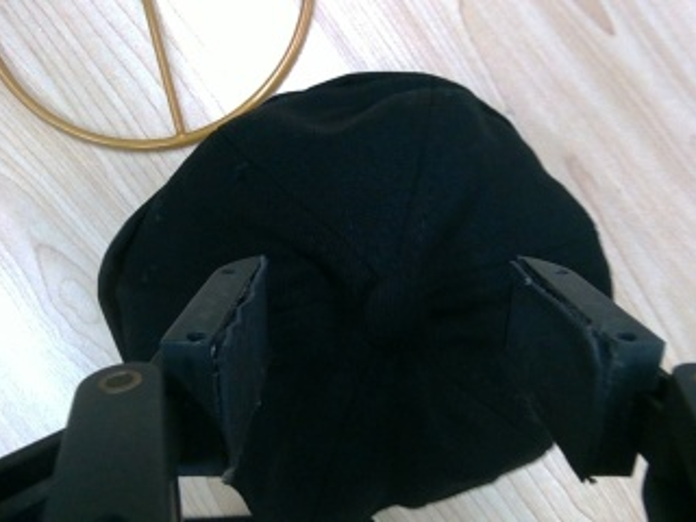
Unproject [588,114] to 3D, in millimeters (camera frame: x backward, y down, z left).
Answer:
(-225, -70, -115)

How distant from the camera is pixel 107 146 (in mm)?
219

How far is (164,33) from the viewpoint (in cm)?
22.0

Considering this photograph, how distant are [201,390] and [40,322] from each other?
0.19 metres

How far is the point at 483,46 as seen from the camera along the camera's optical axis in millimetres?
224

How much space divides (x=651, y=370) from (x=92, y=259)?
22.4 cm

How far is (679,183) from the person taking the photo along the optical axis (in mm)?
226

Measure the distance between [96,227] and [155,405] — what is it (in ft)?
0.61

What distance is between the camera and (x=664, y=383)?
0.07 m

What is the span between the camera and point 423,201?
122mm

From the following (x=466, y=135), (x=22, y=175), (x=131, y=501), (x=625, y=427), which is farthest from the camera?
(x=22, y=175)

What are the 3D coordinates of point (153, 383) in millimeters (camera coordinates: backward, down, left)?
(-66, 17, 27)

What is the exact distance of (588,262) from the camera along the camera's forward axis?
0.14 m

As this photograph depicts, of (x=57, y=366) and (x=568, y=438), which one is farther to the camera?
(x=57, y=366)

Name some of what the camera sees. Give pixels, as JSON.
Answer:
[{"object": "cap", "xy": [357, 196]}]

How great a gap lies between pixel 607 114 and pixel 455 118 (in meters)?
0.13

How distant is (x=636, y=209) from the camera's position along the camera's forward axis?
0.23 m

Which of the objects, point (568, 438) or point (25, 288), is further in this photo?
point (25, 288)
